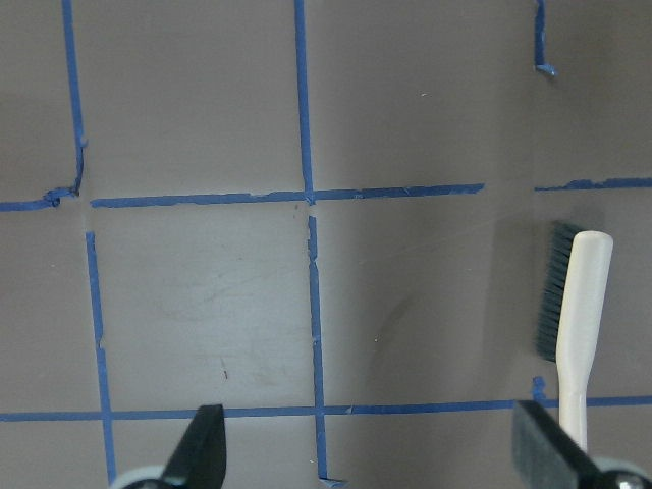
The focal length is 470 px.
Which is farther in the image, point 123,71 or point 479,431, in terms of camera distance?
point 479,431

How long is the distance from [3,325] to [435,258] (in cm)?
48.1

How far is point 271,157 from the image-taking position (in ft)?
1.634

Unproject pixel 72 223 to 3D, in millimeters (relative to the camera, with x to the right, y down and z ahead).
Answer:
(-276, -25, 509)

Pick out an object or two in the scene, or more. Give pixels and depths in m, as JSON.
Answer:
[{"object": "brush", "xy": [581, 327], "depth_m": 0.462}]

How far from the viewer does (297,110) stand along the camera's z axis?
492 millimetres

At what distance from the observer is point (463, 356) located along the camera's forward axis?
517mm

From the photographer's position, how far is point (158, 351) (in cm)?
52.3

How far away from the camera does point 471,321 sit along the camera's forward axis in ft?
1.683

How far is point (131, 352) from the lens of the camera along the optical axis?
0.523m

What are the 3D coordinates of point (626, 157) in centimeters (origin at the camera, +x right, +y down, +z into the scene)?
(30.9, -9.3, 49.1)

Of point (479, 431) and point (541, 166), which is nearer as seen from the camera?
point (541, 166)

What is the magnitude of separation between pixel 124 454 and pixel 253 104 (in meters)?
0.417

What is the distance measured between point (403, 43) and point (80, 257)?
41.1 centimetres

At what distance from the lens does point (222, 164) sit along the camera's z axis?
19.67 inches

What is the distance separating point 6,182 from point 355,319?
403 millimetres

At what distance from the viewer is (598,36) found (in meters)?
0.478
